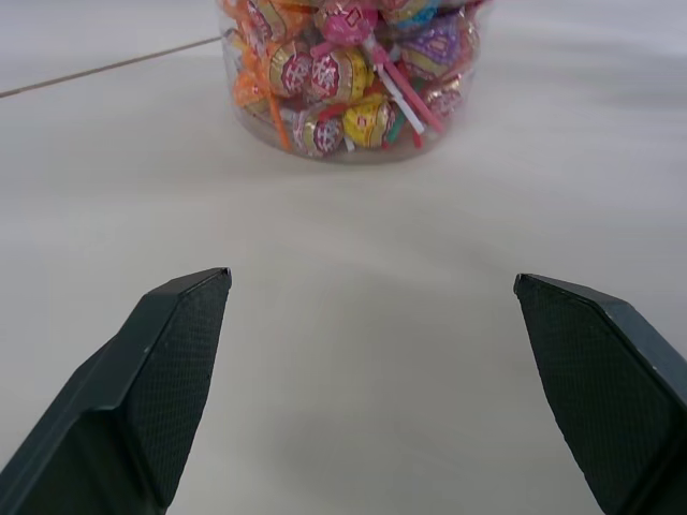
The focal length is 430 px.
What's the distance to the spot at (644, 401) from the camera position in inches? Format: JSON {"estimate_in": 2.4}
For the spot at (423, 167) and the spot at (583, 319), which is farther from the camera? Format: JSON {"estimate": "spot at (423, 167)"}
Give me the depth of the spot at (364, 130). (in inches) Format: JSON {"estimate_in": 8.0}
how much further is the spot at (556, 351) than the spot at (626, 484) from the cam
(in inches) Format: JSON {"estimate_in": 0.8}
Any idea how far the spot at (626, 484) is from the spot at (364, 130) in inches? Format: JSON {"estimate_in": 6.8}
If I'm looking through this camera, how far away is the spot at (248, 158) in inches? Format: JSON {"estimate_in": 8.9}
